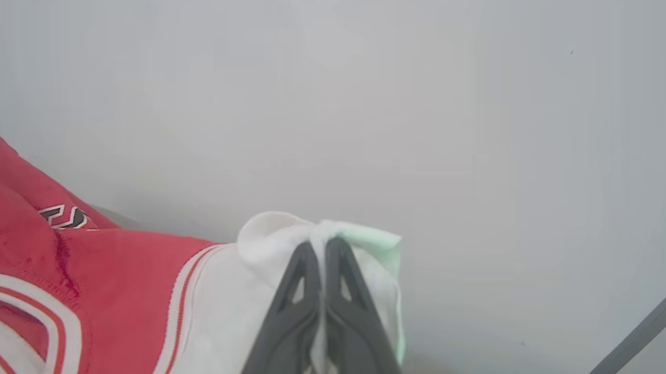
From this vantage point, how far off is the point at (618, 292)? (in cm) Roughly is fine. Around 49 centimeters.
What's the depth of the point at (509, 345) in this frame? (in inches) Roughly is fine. Around 24 inches.
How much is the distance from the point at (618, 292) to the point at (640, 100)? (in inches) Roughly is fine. Around 10 inches.
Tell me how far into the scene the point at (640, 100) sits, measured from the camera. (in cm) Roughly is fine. Around 37 centimeters.
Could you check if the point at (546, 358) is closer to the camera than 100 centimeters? Yes.
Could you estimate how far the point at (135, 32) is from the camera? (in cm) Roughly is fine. Around 53 centimeters.
